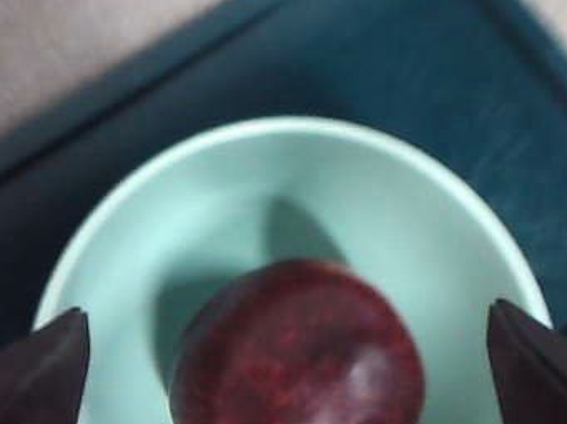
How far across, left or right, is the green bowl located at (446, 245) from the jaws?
Right by 1.6in.
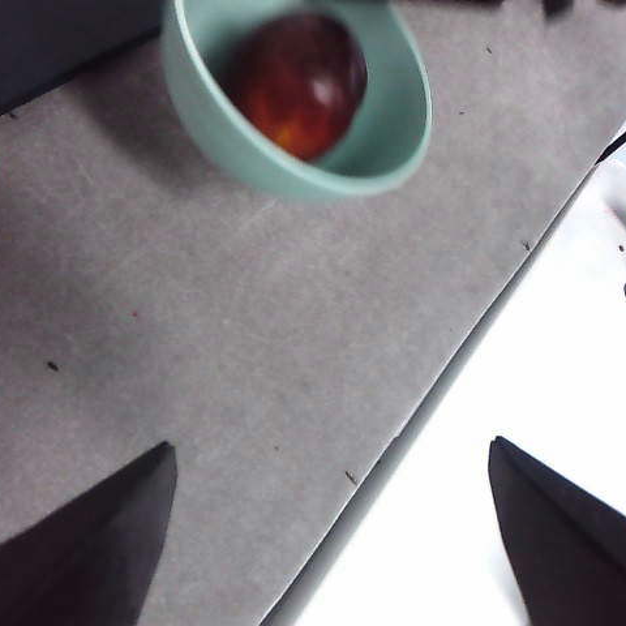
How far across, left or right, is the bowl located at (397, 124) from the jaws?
Right by 1.2in.
